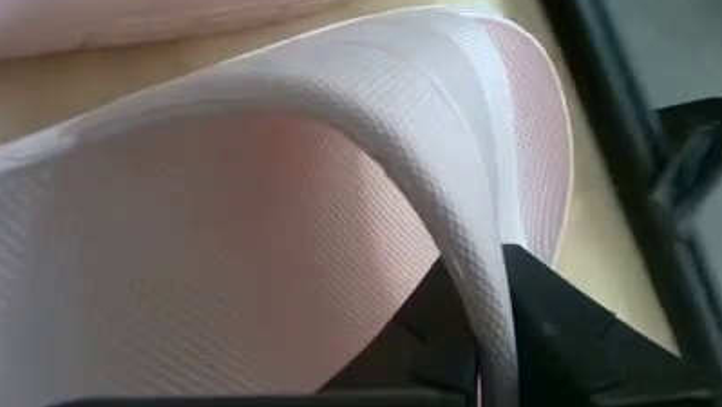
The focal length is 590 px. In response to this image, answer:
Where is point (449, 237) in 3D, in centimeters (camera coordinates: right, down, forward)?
(1.2, 0.5, 7.8)

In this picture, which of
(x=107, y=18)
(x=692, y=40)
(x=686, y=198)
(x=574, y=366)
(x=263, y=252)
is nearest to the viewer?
(x=574, y=366)

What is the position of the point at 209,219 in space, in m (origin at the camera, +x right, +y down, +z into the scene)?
(-0.035, 0.004, 0.147)

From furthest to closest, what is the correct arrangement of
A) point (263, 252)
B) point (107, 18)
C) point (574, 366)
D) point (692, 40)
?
1. point (692, 40)
2. point (263, 252)
3. point (107, 18)
4. point (574, 366)

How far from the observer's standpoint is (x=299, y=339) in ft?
0.510

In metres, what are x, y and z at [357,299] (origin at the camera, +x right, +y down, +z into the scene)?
(0.000, 0.025, 0.157)

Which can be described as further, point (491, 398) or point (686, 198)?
point (686, 198)

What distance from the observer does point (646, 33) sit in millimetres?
1681

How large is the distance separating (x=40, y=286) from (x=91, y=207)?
0.062ft

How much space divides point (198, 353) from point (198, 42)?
8.1 cm

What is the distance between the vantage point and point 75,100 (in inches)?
5.86

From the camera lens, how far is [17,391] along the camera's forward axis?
13.5 centimetres

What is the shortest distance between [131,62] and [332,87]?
9.4cm

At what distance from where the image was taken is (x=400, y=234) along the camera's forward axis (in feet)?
0.514

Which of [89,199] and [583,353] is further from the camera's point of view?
[89,199]

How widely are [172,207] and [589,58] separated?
0.549 feet

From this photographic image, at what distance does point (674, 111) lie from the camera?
0.240m

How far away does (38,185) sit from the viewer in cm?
13.2

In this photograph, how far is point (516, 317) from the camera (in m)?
0.081

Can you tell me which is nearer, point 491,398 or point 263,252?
point 491,398

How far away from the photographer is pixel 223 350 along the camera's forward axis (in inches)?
5.95

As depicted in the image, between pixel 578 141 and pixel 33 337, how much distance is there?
190mm
